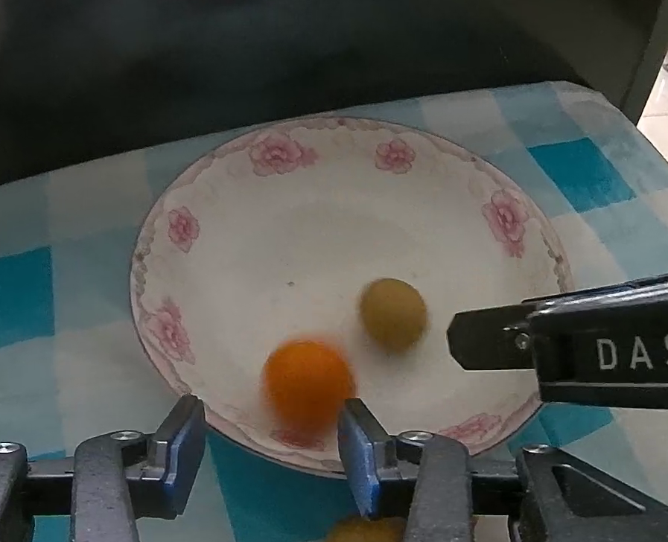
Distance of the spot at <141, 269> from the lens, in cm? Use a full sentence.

In camera coordinates, the spot at <141, 269> has a depth of 21.0 centimeters.

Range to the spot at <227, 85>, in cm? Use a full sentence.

The estimated depth of the spot at <227, 85> from the camera is 28.4 centimeters.

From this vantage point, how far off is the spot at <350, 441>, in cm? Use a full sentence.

From the lens, the spot at <350, 441> is about 12.4 centimeters away.

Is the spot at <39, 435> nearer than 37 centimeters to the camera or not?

Yes

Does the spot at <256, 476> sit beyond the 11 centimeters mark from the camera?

Yes

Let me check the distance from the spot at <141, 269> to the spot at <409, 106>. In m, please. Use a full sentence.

Between the spot at <141, 269> and the spot at <409, 106>, the distance is 0.201 meters.

